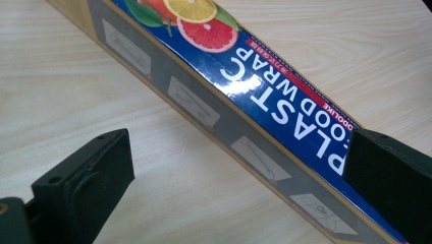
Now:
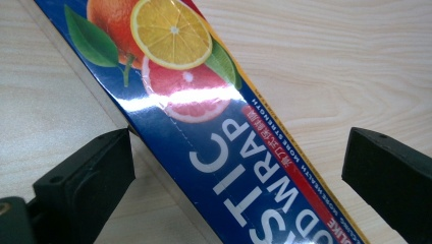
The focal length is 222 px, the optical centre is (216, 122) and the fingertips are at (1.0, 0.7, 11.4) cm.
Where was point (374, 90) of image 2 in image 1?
[343, 44]
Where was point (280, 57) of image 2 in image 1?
[262, 29]
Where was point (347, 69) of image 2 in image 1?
[317, 31]
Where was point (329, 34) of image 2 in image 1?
[295, 7]
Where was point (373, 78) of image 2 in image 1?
[340, 35]
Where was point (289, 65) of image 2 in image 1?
[271, 34]
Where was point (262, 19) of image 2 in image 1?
[241, 5]
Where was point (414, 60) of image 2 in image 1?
[369, 17]
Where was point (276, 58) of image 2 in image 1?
[259, 30]
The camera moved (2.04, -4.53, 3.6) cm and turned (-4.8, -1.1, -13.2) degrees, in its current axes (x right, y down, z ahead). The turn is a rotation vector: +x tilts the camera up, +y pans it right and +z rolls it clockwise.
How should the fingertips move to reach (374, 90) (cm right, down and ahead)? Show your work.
In image 1: (343, 44)
Lens distortion: small
Corrected for the turn = (343, 44) rotated by (4.8, 1.1, 13.2) degrees = (370, 55)
Parallax in y = 55 - 90 = -35 px
Pixels from centre = 55 - 122 = -67 px
Depth = (focal length * move down - pixels from centre * move ahead) / parallax = (222 * (-4.53) - (-67) * 3.6) / (-35) = (-1005.66 - (-241.2)) / (-35) = -764.46 / (-35) = 21.8 cm
Right of the camera ≈ 15.8 cm
Down from the camera ≈ -3.1 cm
Offset = (right, down, depth) - fingertips = (15.8, -3.1, 21.8) - (1.0, 0.7, 11.4) = (14.8, -3.8, 10.4) cm
Would the fingertips close on that exact spot? no
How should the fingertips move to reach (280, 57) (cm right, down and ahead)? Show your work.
In image 1: (262, 29)
Lens distortion: small
Corrected for the turn = (262, 29) rotated by (4.8, 1.1, 13.2) degrees = (291, 20)
Parallax in y = 20 - 57 = -37 px
Pixels from centre = 20 - 122 = -102 px
Depth = (focal length * move down - pixels from centre * move ahead) / parallax = (222 * (-4.53) - (-102) * 3.6) / (-37) = (-1005.66 - (-367.2)) / (-37) = -638.46 / (-37) = 17.3 cm
Right of the camera = (x - centre x) * depth / focal length = (280 - 216) * 17.3 / 222 = 5.0 cm
Down from the camera = (y - centre y) * depth / focal length = (57 - 122) * 17.3 / 222 = -5.1 cm
Offset = (right, down, depth) - fingertips = (5.0, -5.1, 17.3) - (1.0, 0.7, 11.4) = (4.0, -5.8, 5.9) cm
Would the fingertips close on that exact spot? no
